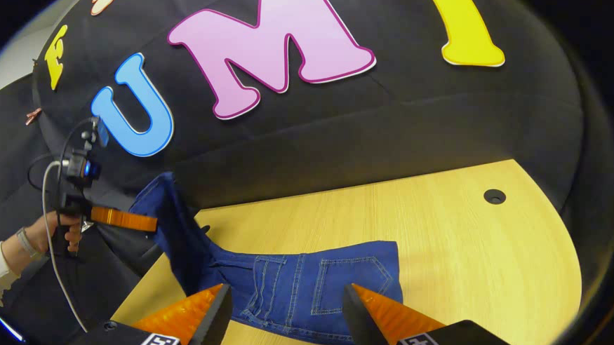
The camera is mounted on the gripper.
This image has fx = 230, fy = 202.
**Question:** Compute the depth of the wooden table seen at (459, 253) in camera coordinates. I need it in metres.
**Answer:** 0.305 m

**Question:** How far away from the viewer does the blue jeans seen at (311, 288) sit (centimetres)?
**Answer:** 30.9 cm

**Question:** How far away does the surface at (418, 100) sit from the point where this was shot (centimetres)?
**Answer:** 39.7 cm

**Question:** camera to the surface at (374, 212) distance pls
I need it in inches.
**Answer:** 19.2 in

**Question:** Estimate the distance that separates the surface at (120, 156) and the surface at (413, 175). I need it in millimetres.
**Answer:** 932 mm

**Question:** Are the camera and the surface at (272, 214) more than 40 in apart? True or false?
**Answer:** false

